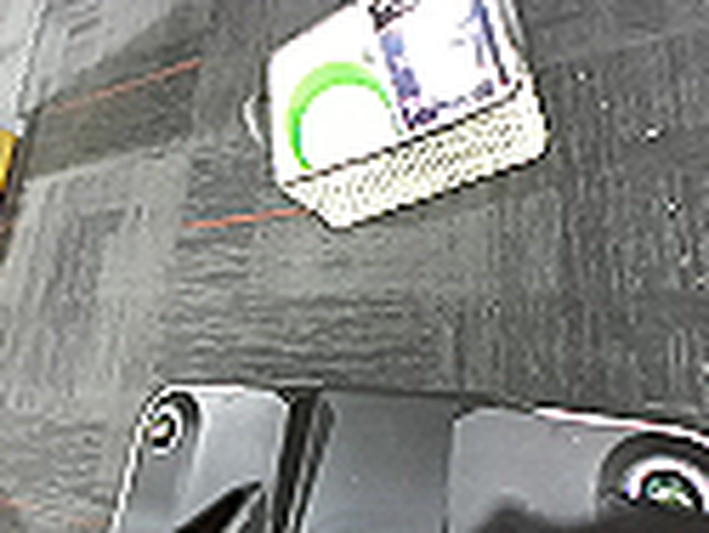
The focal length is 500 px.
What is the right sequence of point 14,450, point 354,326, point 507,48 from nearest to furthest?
point 507,48
point 354,326
point 14,450

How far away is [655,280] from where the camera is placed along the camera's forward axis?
2.182ft

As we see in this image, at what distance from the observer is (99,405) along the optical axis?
42.21 inches

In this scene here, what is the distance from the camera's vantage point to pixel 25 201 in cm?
143.1

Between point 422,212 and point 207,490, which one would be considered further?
point 422,212

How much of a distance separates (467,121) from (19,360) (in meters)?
1.231

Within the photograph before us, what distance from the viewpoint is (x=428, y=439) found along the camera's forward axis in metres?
0.525

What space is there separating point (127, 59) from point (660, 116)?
132.2cm

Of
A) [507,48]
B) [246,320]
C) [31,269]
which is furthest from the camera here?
[31,269]

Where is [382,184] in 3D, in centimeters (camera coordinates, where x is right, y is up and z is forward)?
(4.5, 13.2, 79.6)

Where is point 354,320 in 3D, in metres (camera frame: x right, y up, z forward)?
(0.000, -0.093, 0.853)

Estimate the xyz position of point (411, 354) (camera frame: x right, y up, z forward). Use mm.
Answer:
(91, -141, 792)

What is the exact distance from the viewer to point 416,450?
52.6cm

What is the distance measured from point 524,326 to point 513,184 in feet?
0.748

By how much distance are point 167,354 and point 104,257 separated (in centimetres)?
34.7

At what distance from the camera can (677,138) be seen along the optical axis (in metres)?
0.698

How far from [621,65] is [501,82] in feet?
0.711

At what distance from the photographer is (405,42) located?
74.8cm

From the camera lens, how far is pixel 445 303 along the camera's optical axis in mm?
790

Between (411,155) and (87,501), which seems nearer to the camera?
(411,155)

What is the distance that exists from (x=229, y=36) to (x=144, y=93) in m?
0.287

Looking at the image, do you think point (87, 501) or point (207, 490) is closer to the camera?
point (207, 490)

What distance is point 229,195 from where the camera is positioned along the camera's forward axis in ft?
3.502
